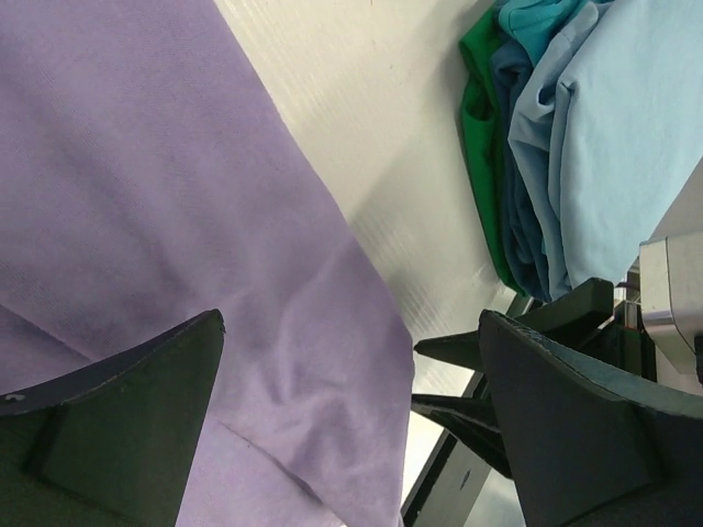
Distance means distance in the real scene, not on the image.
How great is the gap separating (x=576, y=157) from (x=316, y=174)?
0.149 m

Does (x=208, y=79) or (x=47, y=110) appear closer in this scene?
(x=47, y=110)

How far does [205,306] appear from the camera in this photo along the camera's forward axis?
16.6 cm

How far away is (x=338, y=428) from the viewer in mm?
225

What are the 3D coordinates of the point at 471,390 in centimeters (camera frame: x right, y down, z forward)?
(11.3, 11.1, 40.1)

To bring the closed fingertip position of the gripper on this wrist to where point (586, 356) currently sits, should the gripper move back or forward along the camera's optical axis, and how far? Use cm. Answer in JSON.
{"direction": "back", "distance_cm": 5.0}

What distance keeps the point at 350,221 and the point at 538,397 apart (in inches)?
5.49

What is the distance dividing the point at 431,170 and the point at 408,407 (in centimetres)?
14.3

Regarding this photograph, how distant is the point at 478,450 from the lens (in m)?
0.261

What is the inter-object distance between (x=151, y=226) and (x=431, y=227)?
18.0 centimetres

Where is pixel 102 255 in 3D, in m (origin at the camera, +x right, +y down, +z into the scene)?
(-0.078, -0.005, 0.134)

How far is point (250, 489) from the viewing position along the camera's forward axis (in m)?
0.210

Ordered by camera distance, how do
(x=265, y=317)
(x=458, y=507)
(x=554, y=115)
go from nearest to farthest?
1. (x=265, y=317)
2. (x=554, y=115)
3. (x=458, y=507)

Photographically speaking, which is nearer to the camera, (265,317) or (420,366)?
(265,317)

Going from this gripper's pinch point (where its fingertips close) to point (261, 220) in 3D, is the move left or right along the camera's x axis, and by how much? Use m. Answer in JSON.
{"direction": "left", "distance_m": 0.035}

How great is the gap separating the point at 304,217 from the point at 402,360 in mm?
113

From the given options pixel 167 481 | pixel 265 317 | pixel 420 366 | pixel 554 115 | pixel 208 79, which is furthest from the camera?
pixel 420 366

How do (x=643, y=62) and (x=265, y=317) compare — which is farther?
(x=643, y=62)

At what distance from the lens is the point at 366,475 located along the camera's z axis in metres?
0.227

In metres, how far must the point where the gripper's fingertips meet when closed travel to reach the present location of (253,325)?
0.055

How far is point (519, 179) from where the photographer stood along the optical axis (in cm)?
28.2

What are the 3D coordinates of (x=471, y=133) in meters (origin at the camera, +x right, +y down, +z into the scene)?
(0.075, -0.086, 0.267)

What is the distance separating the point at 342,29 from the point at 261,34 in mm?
42

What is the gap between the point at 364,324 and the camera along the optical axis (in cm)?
24.2

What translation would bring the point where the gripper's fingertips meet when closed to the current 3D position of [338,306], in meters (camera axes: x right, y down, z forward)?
(-0.005, 0.001, 0.074)

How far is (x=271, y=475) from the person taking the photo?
0.219 meters

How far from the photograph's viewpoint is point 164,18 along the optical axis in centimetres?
13.0
